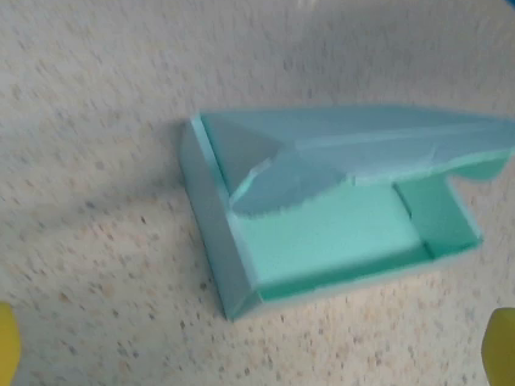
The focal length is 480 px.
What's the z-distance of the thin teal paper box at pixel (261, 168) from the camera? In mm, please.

Somewhere near 173 millimeters.

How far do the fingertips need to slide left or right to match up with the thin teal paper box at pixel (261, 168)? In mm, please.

Something like 4 millimeters right.

